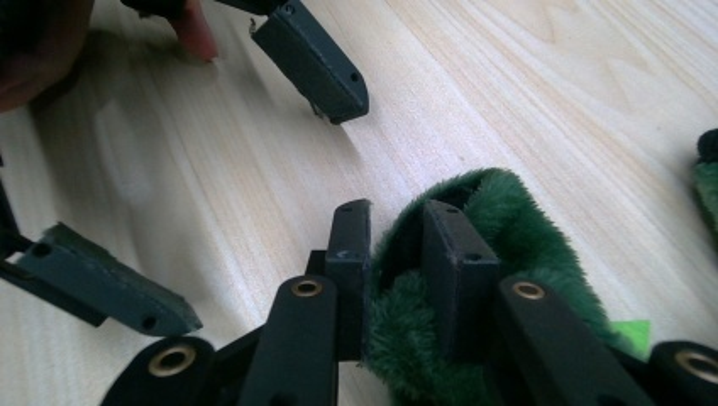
Question: which is deeper the point at [173, 156] or the point at [632, 312]
Answer: the point at [173, 156]

Question: distance camera the point at [185, 117]
Answer: ~14.4 cm

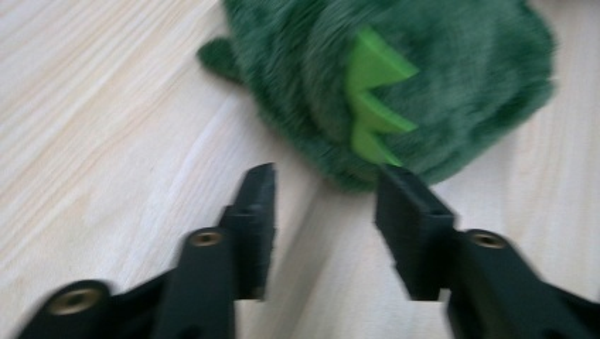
Question: which is deeper the point at [265, 230] or the point at [81, 88]
Answer: the point at [81, 88]

Question: distance camera the point at [365, 187]
Answer: ~14.3 cm

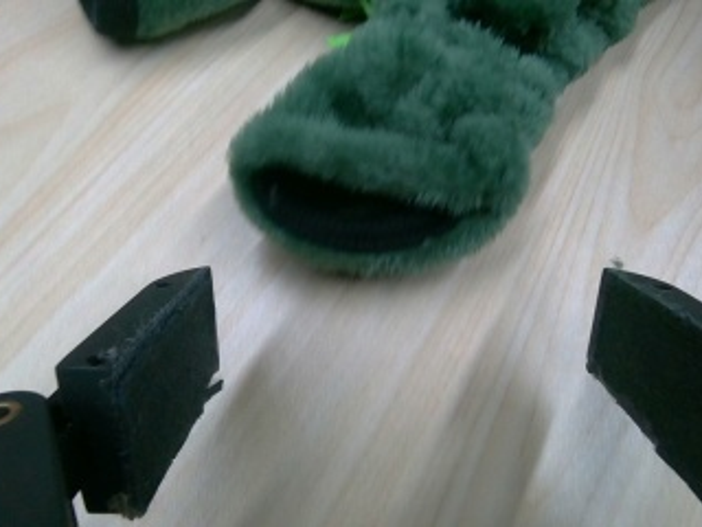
Question: which is deeper the point at [93, 91] or the point at [213, 253]
Answer: the point at [93, 91]

Question: distance camera the point at [580, 361]
Answer: ~11.8 cm

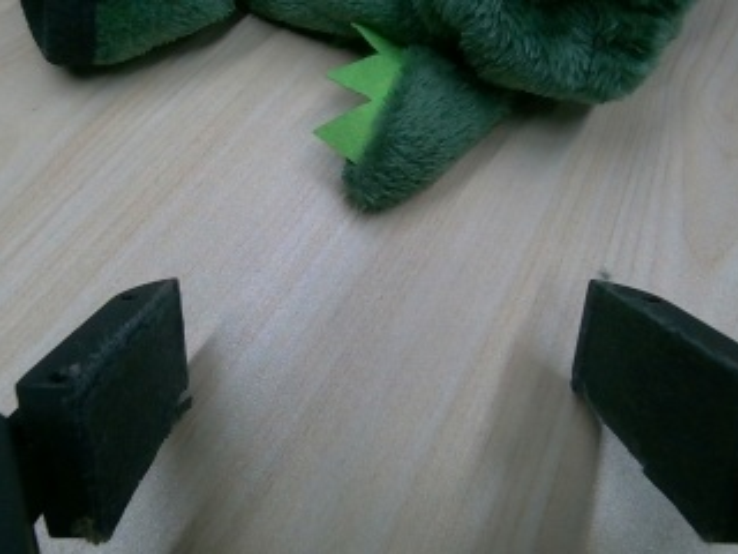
Question: which is deeper the point at [561, 107] or the point at [610, 407]
Answer: the point at [561, 107]

Question: distance camera the point at [98, 116]
Answer: ~13.3 cm

